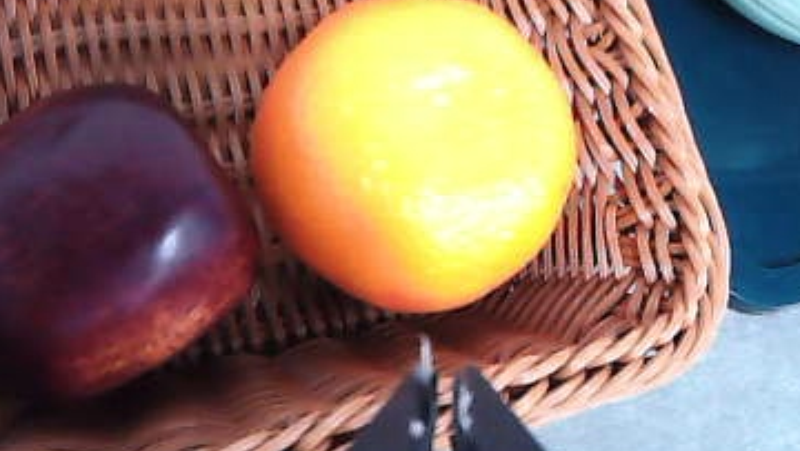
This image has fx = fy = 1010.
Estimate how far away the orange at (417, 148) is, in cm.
23.8
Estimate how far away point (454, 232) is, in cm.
21.8
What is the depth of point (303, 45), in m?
0.234
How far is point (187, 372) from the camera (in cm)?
24.6
